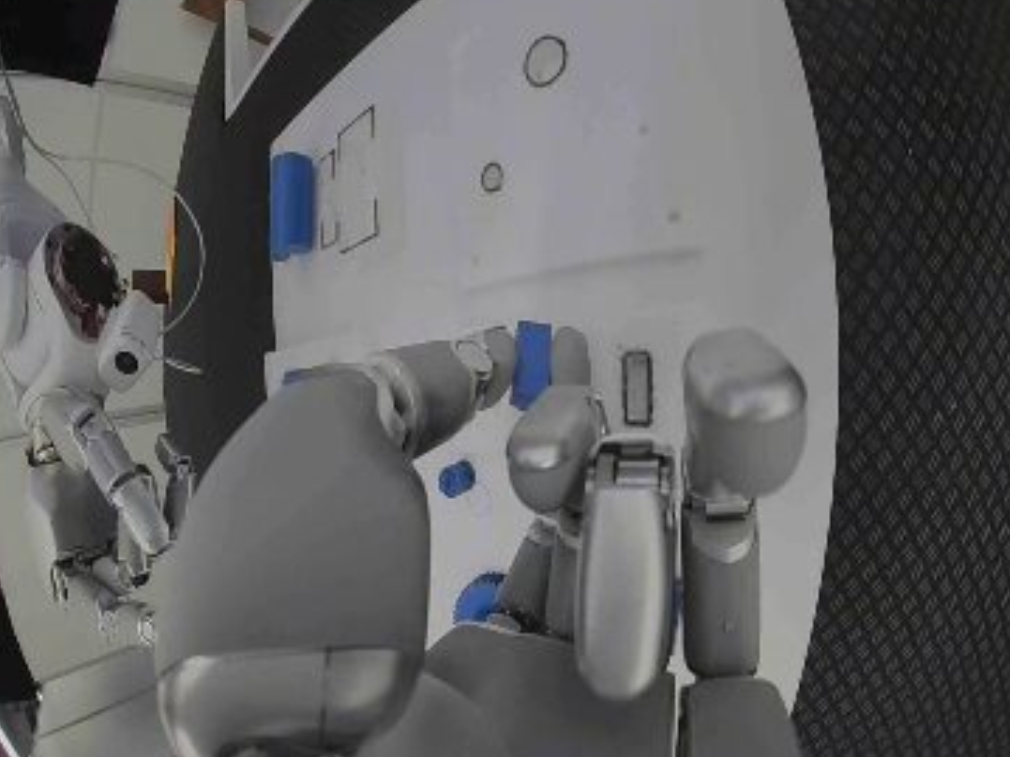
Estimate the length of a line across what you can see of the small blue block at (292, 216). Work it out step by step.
True span ≈ 6.6 cm
Endpoints: (292, 153), (292, 254)
Apparent span = 254 − 153 = 101 px
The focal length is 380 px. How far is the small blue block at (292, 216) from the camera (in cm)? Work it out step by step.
Distance = focal length × true span / apparent span = 380 × 6.6 / 101 = 24.8 cm
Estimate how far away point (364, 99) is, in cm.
23.4
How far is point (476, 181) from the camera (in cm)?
18.3
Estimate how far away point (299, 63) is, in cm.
29.4
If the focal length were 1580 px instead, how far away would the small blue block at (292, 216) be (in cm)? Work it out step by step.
Distance = focal length × true span / apparent span = 1580 × 6.6 / 101 = 103.2 cm
